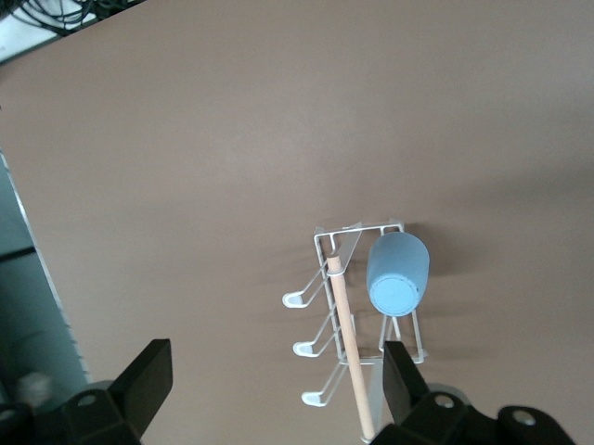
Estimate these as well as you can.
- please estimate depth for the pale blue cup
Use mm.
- 411 mm
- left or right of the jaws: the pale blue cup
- right
